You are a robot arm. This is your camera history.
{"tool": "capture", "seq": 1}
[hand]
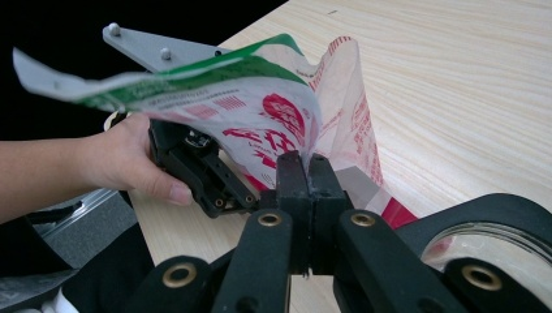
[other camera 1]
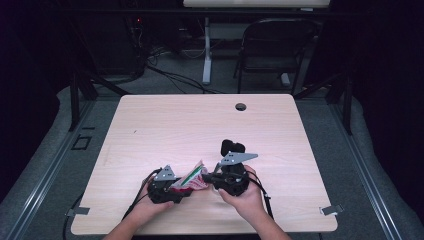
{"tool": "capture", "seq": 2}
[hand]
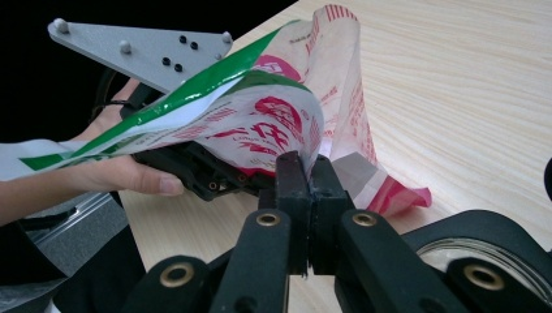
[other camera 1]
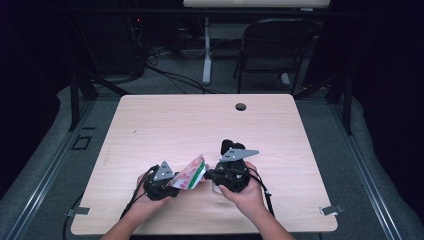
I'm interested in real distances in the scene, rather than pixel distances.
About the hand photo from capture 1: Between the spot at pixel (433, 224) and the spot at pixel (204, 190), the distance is 14.3 cm.
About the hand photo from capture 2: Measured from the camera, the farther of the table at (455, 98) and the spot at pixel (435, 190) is the table at (455, 98).
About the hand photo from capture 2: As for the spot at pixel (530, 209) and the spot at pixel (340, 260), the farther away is the spot at pixel (530, 209).
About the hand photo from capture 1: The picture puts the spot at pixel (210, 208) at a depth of 20.4 cm.
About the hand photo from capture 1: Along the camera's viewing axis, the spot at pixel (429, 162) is 23.7 cm out.
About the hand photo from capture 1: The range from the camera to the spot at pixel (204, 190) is 20.1 cm.
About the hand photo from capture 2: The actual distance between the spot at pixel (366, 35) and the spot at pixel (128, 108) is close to 33.1 cm.
